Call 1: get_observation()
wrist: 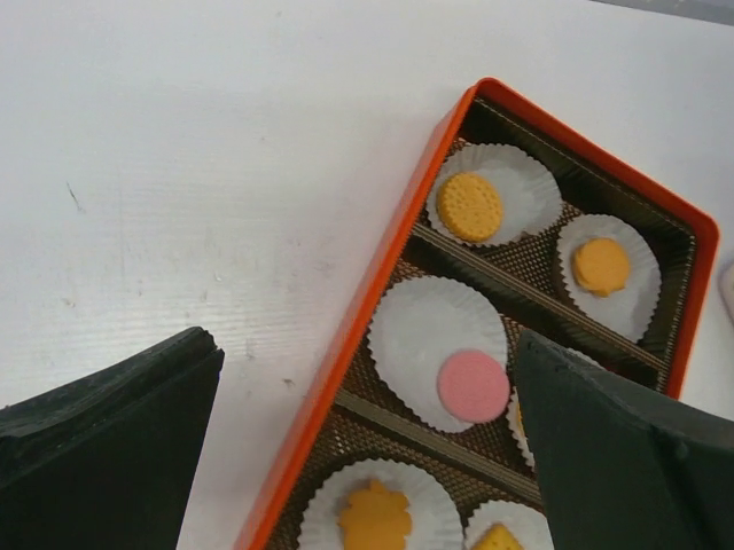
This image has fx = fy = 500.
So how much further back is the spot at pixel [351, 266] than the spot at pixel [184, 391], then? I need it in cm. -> 19.6 centimeters
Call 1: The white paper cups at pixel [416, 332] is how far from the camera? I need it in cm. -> 30.7 centimeters
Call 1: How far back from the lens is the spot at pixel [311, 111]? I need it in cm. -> 33.3 centimeters
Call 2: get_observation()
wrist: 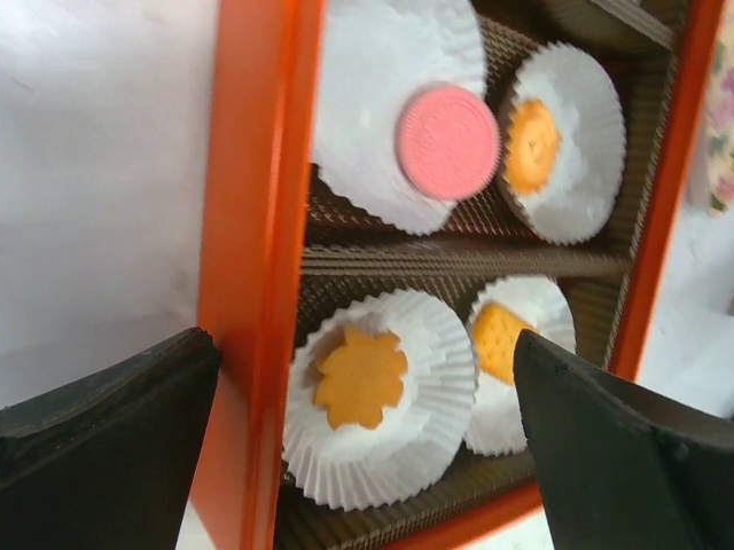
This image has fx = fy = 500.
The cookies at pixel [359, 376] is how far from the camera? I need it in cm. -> 17.9 centimeters
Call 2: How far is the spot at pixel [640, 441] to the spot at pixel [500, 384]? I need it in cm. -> 15.3 centimeters
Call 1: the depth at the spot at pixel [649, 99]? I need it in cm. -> 41.6 centimeters
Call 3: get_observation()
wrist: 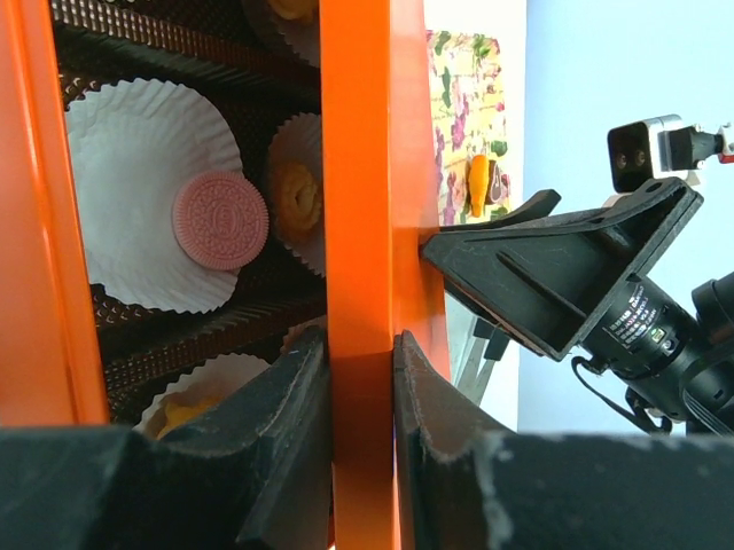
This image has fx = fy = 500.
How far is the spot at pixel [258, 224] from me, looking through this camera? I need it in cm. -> 22.8 centimeters
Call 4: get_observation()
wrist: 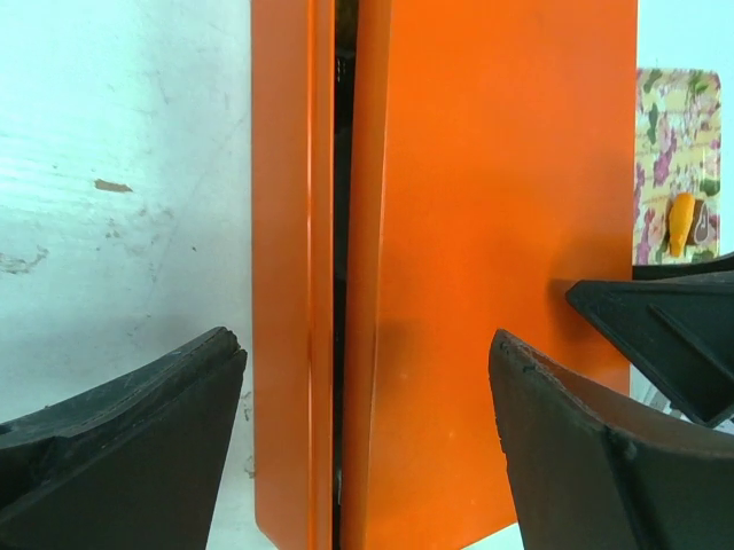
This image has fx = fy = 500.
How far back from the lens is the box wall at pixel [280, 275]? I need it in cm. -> 19.0 centimeters
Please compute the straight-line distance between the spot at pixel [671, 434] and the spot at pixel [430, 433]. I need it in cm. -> 13.3 centimeters
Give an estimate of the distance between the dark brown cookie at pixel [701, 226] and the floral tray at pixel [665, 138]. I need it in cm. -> 11.5 centimeters
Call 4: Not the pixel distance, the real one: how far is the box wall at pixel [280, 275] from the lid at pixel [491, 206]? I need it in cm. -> 9.2 centimeters
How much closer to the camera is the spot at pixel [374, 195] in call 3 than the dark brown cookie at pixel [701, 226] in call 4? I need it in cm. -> 39.3 centimeters
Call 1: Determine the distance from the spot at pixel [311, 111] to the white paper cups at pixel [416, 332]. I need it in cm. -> 16.2 centimeters
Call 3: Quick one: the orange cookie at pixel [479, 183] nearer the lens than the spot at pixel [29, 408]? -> no
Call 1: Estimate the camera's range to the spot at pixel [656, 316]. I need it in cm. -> 33.9 centimeters
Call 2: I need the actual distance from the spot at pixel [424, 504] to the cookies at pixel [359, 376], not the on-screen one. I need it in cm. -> 6.2 centimeters
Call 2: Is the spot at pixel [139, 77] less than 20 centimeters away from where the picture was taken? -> yes
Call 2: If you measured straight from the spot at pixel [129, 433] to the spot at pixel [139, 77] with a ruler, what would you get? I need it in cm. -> 10.1 centimeters
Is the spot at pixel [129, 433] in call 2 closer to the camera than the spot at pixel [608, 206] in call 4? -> yes
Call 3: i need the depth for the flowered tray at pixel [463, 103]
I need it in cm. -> 48.1 centimeters
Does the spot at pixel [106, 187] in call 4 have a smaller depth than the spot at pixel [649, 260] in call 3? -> yes
